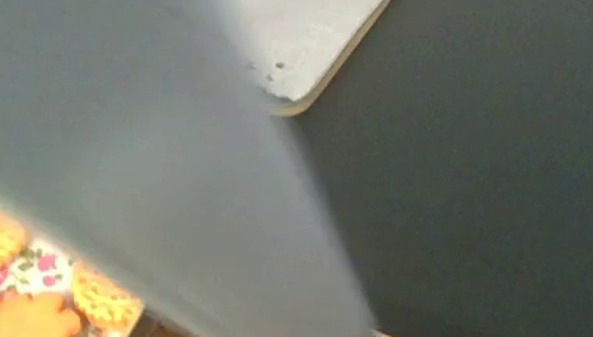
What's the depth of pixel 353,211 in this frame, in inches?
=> 13.3 inches.
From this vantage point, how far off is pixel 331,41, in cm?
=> 40.5 centimetres.
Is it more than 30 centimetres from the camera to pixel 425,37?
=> Yes.
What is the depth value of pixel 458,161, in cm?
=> 35.1 centimetres.
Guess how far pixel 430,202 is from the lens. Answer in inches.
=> 13.3 inches.
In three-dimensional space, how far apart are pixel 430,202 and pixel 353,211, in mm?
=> 39 millimetres.
